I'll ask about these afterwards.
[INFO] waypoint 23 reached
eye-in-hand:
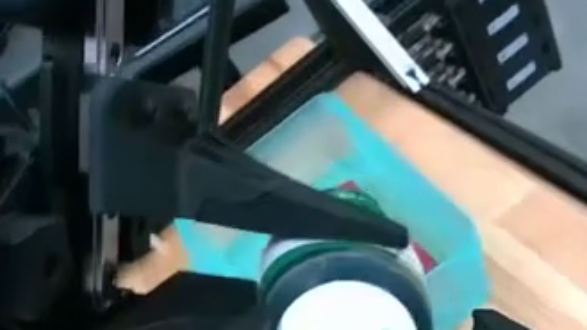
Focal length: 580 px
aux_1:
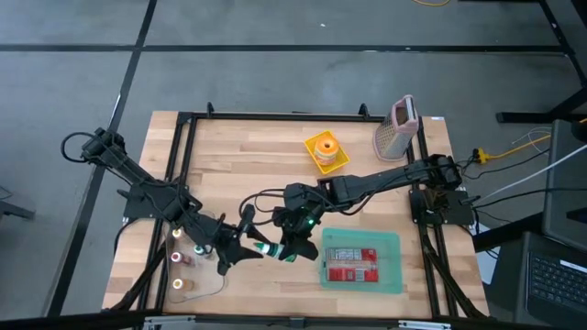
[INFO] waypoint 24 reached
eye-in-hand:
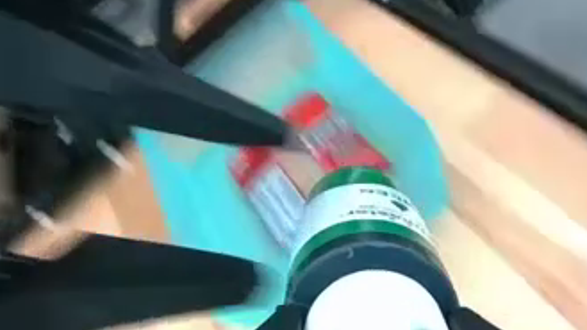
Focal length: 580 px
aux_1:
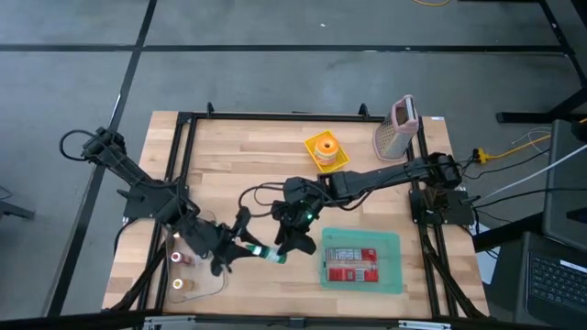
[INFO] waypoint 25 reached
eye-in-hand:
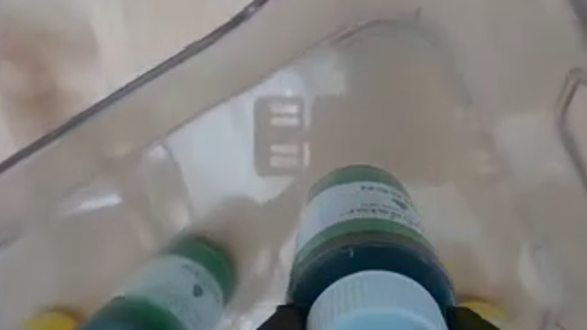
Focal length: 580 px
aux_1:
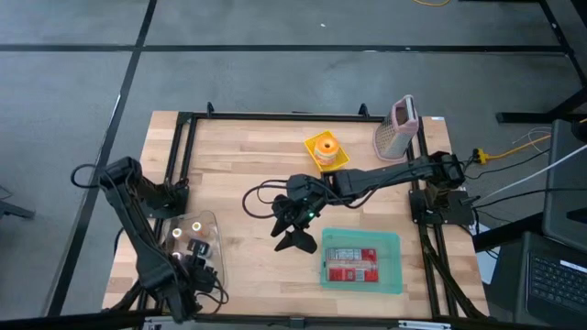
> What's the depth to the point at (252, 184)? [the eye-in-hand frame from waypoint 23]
14.2 centimeters.
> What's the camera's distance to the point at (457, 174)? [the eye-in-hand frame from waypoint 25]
That's 21.5 centimeters.
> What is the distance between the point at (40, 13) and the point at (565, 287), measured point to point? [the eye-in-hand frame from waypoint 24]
Looks like 29.7 centimeters.
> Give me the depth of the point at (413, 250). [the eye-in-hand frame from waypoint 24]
About 10.8 centimeters from the camera.
